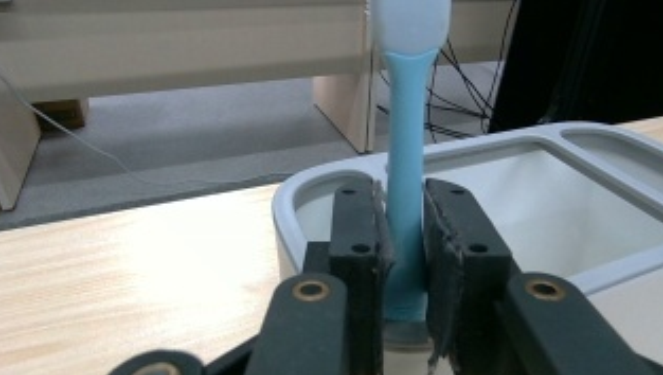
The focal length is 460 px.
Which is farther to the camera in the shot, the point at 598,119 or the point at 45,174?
the point at 45,174

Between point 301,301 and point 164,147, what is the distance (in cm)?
187.4

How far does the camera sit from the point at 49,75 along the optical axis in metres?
1.303

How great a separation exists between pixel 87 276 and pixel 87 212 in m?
1.329

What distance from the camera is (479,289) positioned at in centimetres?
7.4

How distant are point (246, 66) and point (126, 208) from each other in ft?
1.915

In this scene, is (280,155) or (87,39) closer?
(87,39)

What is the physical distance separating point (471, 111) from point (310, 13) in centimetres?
84.3

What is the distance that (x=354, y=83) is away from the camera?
5.529 feet

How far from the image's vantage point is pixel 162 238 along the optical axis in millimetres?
304

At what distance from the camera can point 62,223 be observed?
317 millimetres

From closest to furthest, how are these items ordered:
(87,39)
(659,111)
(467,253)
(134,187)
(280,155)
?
(467,253) → (659,111) → (87,39) → (134,187) → (280,155)

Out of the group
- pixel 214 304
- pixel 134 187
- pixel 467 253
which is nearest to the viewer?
pixel 467 253

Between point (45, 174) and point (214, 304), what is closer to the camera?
point (214, 304)

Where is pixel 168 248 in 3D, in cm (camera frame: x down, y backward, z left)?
(3.8, -29.4, 10.1)

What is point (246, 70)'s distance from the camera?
1.468 metres

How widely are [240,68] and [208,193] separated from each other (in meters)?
0.421

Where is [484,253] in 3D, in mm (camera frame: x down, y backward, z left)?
(11, -74, -25)

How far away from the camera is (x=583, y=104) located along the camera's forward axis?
1.291 meters

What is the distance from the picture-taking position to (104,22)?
127.0 cm

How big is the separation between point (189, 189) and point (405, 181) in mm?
1545

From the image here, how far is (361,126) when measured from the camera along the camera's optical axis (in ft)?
5.683

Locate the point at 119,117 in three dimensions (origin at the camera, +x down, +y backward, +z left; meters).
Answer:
(-0.302, -2.042, 0.910)
